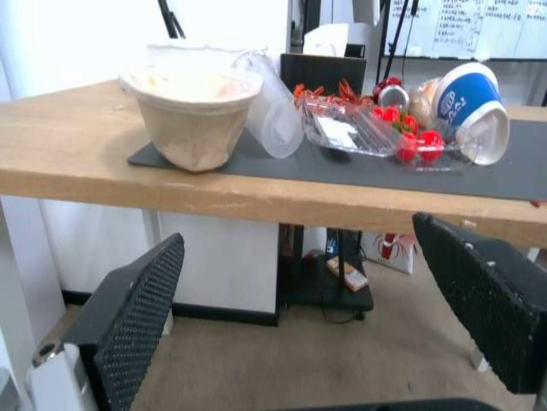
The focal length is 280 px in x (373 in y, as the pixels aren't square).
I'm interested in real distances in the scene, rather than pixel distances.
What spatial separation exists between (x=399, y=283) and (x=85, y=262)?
56.27 inches

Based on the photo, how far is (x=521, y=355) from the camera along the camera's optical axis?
6.6 cm

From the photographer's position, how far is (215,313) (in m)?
1.14

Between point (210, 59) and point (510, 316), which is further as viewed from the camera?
point (210, 59)

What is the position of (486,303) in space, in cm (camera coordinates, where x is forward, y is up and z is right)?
(7.7, -1.9, 6.0)

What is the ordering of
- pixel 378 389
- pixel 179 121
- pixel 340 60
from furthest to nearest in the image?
pixel 378 389, pixel 340 60, pixel 179 121

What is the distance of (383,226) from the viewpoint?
0.835ft

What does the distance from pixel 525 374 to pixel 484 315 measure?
14 millimetres

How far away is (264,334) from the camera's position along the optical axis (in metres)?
1.11

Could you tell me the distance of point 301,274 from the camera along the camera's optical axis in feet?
4.17

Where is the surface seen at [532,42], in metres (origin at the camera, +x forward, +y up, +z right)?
(2.339, 1.090, 2.210)

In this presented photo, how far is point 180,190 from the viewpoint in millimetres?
262

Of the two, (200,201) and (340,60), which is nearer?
(200,201)

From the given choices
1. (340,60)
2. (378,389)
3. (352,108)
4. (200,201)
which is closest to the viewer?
(200,201)

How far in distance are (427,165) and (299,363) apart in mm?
843

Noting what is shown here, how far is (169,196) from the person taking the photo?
264 millimetres

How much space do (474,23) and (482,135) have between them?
264.2 cm

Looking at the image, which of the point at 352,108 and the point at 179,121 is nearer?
the point at 179,121

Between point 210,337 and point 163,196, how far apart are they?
36.07 inches

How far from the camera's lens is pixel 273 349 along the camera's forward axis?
106.0 centimetres

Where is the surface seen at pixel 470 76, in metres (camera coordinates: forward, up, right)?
(0.384, 0.143, 0.276)

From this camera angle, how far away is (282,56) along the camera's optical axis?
711mm

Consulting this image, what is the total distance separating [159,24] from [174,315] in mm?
824
